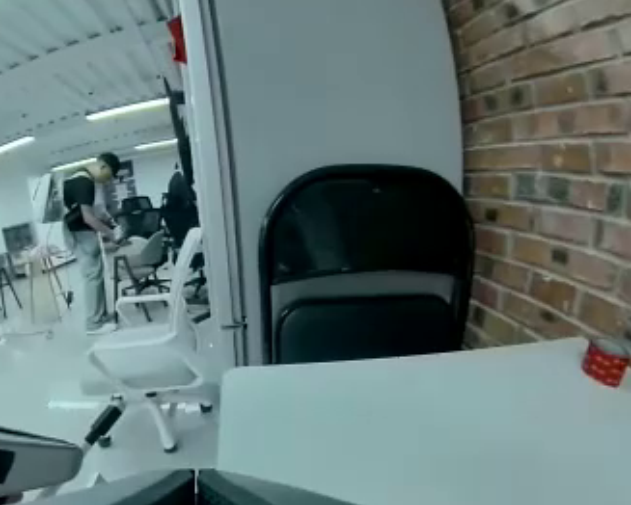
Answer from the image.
What is the true 3D distance from point x=371, y=203 to point x=16, y=209 in mm? Reply in plain English.
=> The direct distance between point x=371, y=203 and point x=16, y=209 works out to 4923 millimeters.
How far is point x=371, y=203 beyond point x=329, y=444 as seen from the camera in mm? Reply in plain English.
=> From the camera, point x=371, y=203 is more distant than point x=329, y=444 by 350 millimeters.
Which has the lower depth value, point x=234, y=448 or point x=33, y=357? Reply in plain English.
=> Comparing point x=234, y=448 with point x=33, y=357, the nearer to the camera is point x=234, y=448.
How far off is point x=278, y=139 from whoever took this picture in mm? Reply in plain English.
=> The depth of point x=278, y=139 is 554 millimeters.
Which sits in front relative to the camera, point x=16, y=209 or point x=136, y=502? Reply in plain English.
=> Depth-wise, of point x=16, y=209 and point x=136, y=502, the nearer is point x=136, y=502.
distance from point x=234, y=448 to point x=329, y=444 in mm? Reply in plain English.
=> The segment joining point x=234, y=448 and point x=329, y=444 has a length of 82 millimeters.
